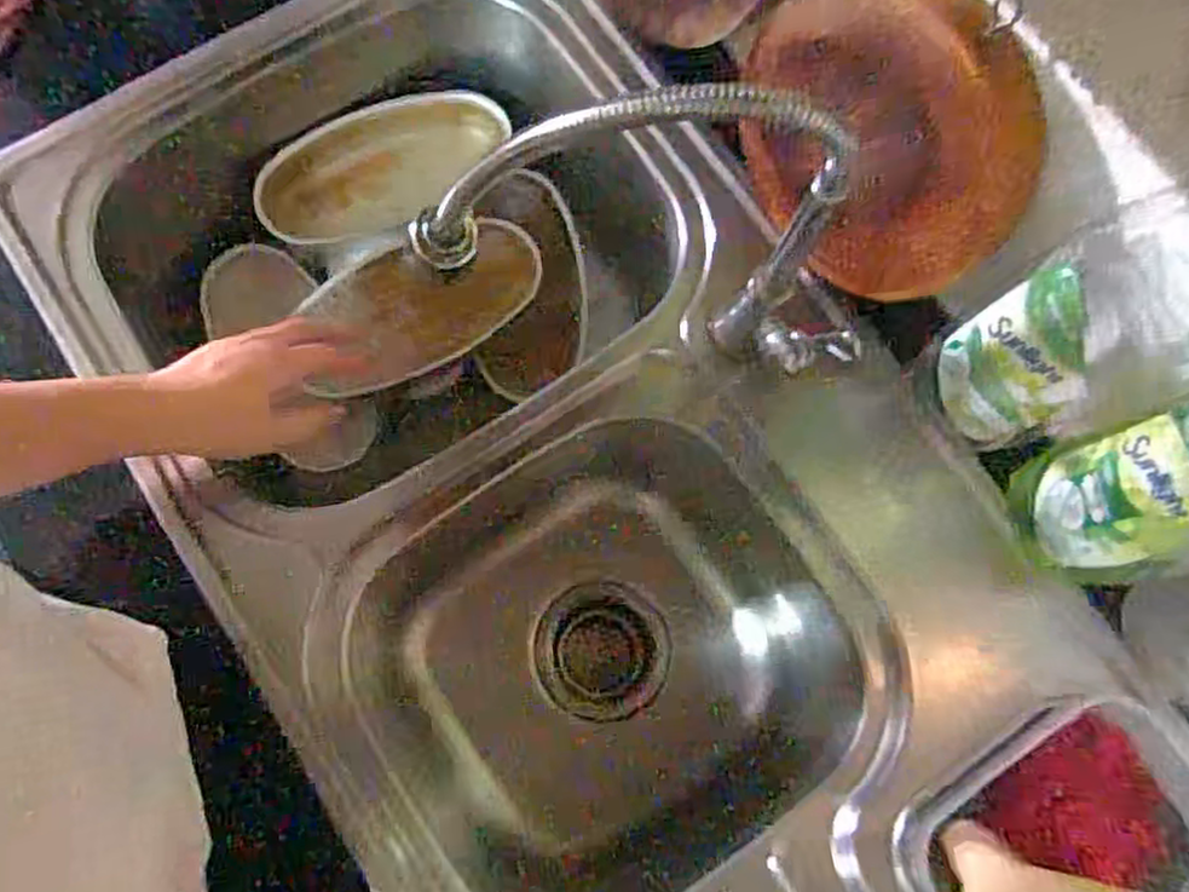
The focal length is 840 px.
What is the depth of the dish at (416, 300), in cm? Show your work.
Endpoints: (300, 319), (529, 236)
Actual span ≈ 19.7 cm
Span in pixels = sqrt((529 - 300)^2 + (319 - 236)^2) = 244 px
Depth = focal length * actual span / span in pixels = 840 * 19.7 / 244 = 67.8 cm
